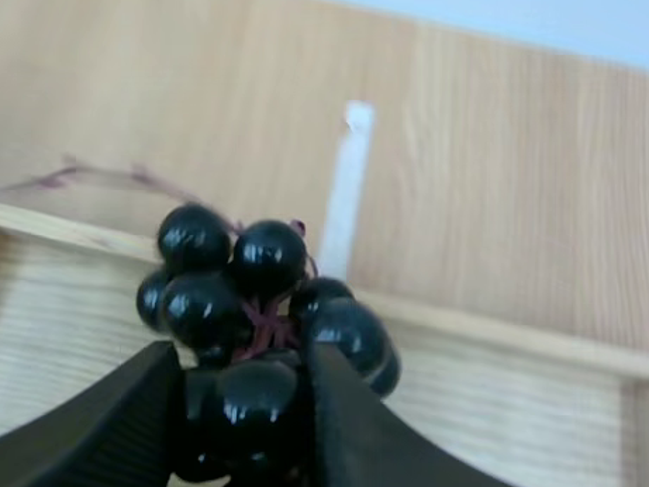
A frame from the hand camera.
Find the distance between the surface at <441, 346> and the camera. The camera is 8.1 in from the surface at <441, 346>.
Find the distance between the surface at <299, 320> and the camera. The camera is 5.8 in from the surface at <299, 320>.
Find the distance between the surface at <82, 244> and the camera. The camera is 7.4 in from the surface at <82, 244>.
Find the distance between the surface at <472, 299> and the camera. The camera is 8.7 in from the surface at <472, 299>.
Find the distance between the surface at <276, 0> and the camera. The camera is 10.2 in from the surface at <276, 0>.
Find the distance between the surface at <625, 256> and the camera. The camera is 9.3 in from the surface at <625, 256>.
